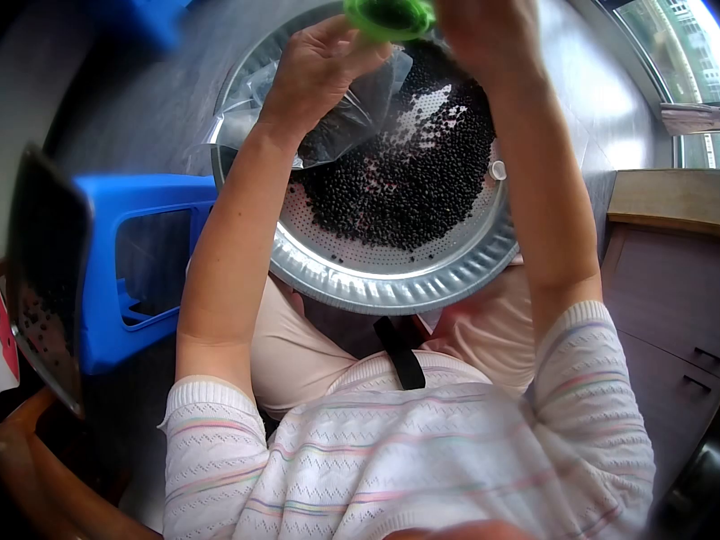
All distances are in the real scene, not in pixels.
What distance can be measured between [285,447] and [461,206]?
1.282ft

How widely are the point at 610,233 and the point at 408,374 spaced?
1.180 m

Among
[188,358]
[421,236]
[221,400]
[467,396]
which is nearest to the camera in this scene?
[221,400]

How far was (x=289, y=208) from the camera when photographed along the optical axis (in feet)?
1.259

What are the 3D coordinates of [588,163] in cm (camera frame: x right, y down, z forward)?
(92.3, -42.0, 77.5)

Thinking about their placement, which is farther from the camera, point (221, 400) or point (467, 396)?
point (467, 396)

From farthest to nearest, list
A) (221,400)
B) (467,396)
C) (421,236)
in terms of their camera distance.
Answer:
(421,236) → (467,396) → (221,400)

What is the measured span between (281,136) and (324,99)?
4.2 cm

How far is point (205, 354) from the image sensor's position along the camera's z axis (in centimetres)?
20.2

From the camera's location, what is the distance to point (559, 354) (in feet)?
0.556

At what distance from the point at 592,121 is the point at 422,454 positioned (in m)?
1.307

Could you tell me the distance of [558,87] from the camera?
0.686 m

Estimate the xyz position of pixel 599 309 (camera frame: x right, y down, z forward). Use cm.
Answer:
(19.5, 3.4, 16.2)

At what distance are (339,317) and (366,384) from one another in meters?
0.423

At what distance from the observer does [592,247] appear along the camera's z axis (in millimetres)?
176

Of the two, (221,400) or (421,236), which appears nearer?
(221,400)

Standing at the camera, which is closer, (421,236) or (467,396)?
(467,396)

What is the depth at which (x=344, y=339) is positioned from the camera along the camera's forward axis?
77.9 cm

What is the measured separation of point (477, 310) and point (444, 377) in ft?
0.441

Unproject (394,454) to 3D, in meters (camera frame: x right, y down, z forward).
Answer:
(0.025, 0.136, 0.171)

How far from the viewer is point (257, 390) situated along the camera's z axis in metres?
0.320

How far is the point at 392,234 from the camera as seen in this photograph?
40.6 centimetres

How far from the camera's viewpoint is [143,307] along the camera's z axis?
0.662m
